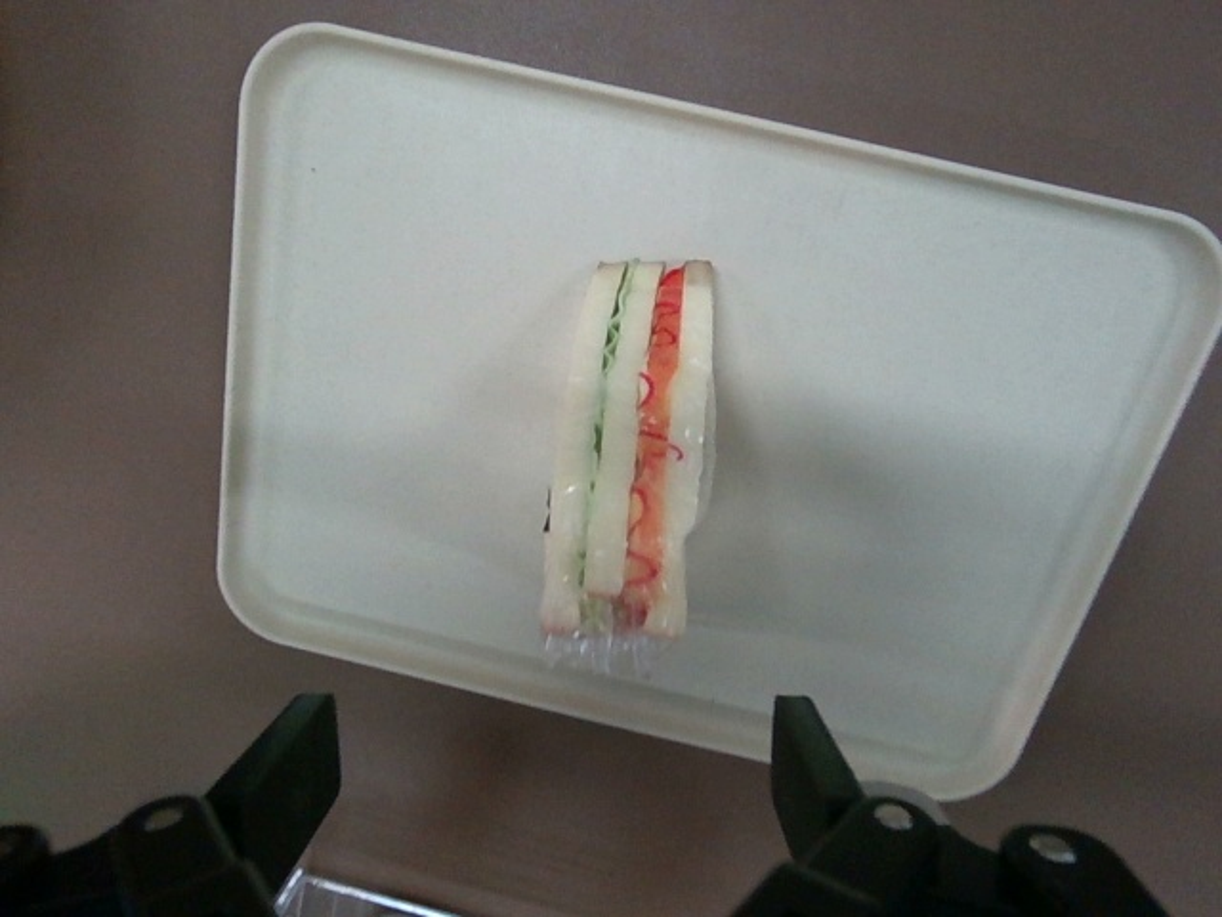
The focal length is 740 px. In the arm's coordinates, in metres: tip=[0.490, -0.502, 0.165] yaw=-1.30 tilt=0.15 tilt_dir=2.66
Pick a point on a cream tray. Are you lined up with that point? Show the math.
Cream tray: pixel (384, 287)
Spot straight below the gripper: (597, 579)
Error right in the image ~ -0.100 m
Error up in the image ~ 0.084 m
Image right, in the arm's axes = (cos(yaw), sin(yaw)) = (cos(-1.30), sin(-1.30)) = (0.267, -0.964)
Image up, in the arm's axes = (-sin(yaw), cos(yaw)) = (0.964, 0.267)
Move = error right * image right + error up * image up = -0.100 * (0.267, -0.964) + 0.084 * (0.964, 0.267) = (0.054, 0.119) m
Goal = tip + move = (0.490, -0.502) + (0.054, 0.119) = (0.544, -0.383) m
Length of the move = sqrt(0.054**2 + 0.119**2) = 0.131 m
Lined up (within 0.02 m)? 0.131 >= 0.02, so no
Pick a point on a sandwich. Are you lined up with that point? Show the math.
Sandwich: pixel (631, 459)
Spot straight below the gripper: (597, 579)
Error right in the image ~ 0.008 m
Error up in the image ~ 0.033 m
Image right, in the arm's axes = (cos(yaw), sin(yaw)) = (cos(-1.30), sin(-1.30)) = (0.267, -0.964)
Image up, in the arm's axes = (-sin(yaw), cos(yaw)) = (0.964, 0.267)
Move = error right * image right + error up * image up = 0.008 * (0.267, -0.964) + 0.033 * (0.964, 0.267) = (0.034, 0.001) m
Goal = tip + move = (0.490, -0.502) + (0.034, 0.001) = (0.524, -0.501) m
Length of the move = sqrt(0.034**2 + 0.001**2) = 0.034 m
Lined up (within 0.02 m)? 0.034 >= 0.02, so no
